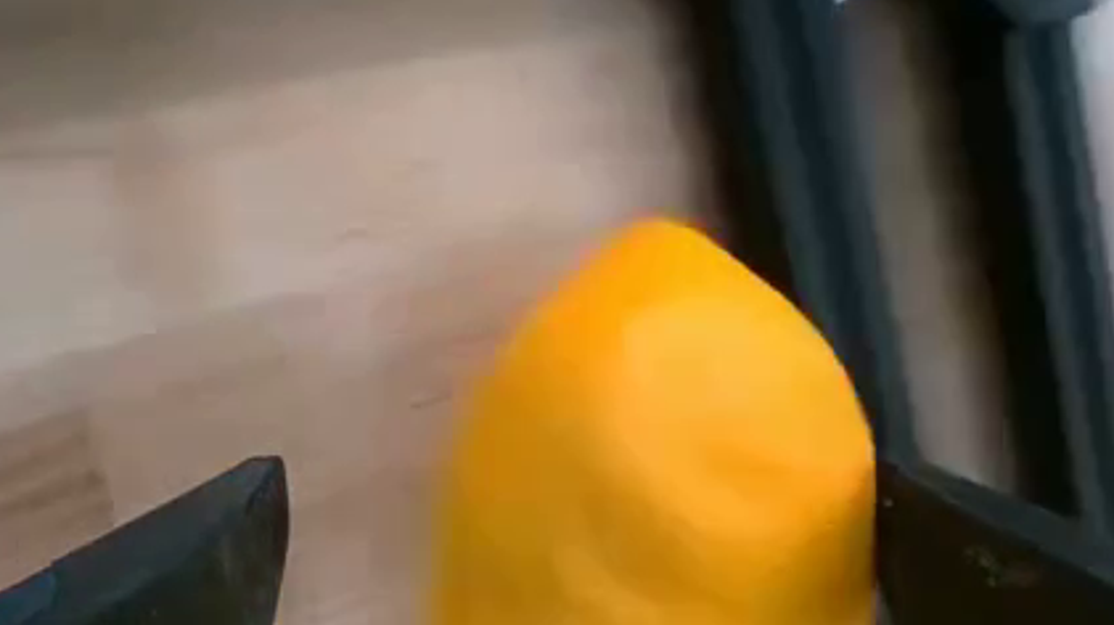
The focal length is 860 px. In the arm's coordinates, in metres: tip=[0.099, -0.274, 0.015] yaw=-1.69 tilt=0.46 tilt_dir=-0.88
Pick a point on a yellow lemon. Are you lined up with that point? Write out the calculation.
Yellow lemon: at (654, 528)
Where the gripper would land: (595, 492)
Gap right in the picture ≈ 0.000 m
Gap up in the picture ≈ -0.001 m
Picture right, in the arm's axes = (cos(yaw), sin(yaw)) = (cos(-1.69), sin(-1.69)) = (-0.119, -0.993)
Picture up, in the arm's axes = (-sin(yaw), cos(yaw)) = (0.993, -0.119)
Move = gap right * picture right + gap up * picture up = 0.000 * (-0.119, -0.993) + (-0.001) * (0.993, -0.119) = (-0.001, 0.000) m
New position = tip + move = (0.099, -0.274) + (-0.001, 0.000) = (0.098, -0.274) m
Length of the move = sqrt((-0.001)^2 + 0.000^2) = 0.001 m
Lined up (within 0.02 m)? 0.001 < 0.02, so yes
